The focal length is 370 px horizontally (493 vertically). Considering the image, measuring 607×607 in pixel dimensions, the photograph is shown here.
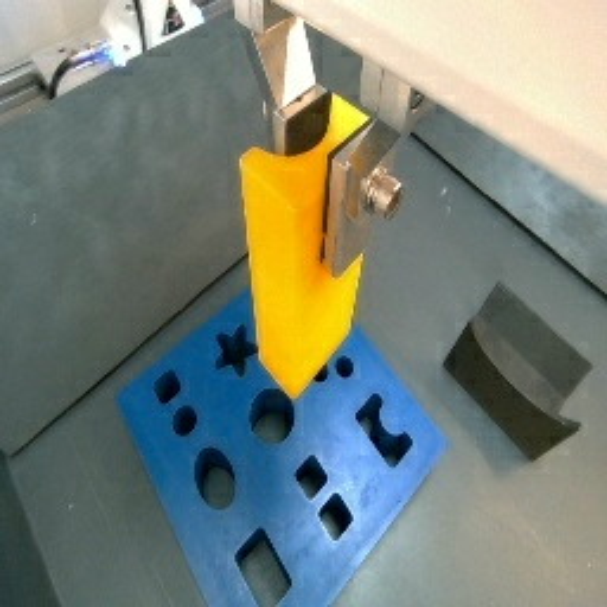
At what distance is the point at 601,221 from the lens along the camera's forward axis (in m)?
0.49

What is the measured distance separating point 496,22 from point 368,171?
5.5 cm

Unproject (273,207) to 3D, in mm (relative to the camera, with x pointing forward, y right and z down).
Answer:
(128, -8, -26)

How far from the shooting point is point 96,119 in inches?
17.09

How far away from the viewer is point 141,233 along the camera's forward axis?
1.389 feet

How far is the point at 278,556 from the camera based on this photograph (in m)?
0.31

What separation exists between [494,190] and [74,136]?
1.887 feet

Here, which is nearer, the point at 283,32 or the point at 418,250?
the point at 283,32

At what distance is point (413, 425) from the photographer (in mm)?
360

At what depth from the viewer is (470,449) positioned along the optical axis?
403 millimetres

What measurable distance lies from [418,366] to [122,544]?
0.34 metres

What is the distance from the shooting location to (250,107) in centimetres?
47.3

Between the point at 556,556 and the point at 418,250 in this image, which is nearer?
the point at 556,556

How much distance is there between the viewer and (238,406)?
14.16 inches

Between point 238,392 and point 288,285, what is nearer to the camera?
point 288,285

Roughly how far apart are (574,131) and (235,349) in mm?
367

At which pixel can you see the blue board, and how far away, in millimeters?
(143, 392), 361 millimeters

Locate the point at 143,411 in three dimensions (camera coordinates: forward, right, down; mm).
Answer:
(353, -146, 75)
